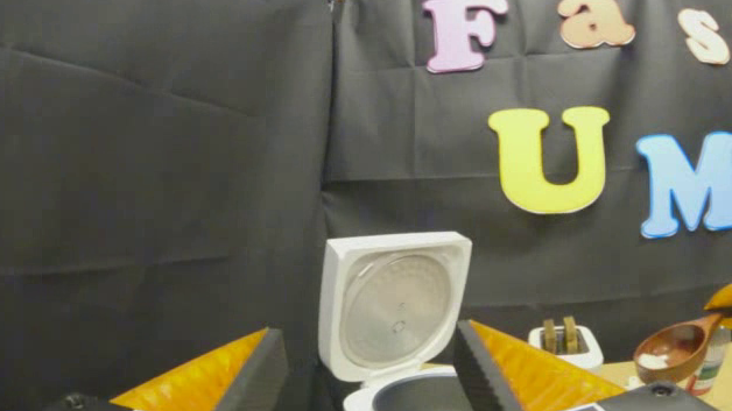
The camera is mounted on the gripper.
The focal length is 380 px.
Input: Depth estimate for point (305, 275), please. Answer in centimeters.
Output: 112.5
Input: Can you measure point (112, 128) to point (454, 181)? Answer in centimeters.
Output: 87.4
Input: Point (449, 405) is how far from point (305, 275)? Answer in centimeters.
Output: 69.4
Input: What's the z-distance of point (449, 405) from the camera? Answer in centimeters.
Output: 52.3
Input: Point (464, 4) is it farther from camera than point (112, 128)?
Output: Yes
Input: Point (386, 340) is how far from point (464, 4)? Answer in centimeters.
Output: 121.2
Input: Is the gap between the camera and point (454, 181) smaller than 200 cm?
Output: Yes
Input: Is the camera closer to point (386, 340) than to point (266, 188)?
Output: Yes
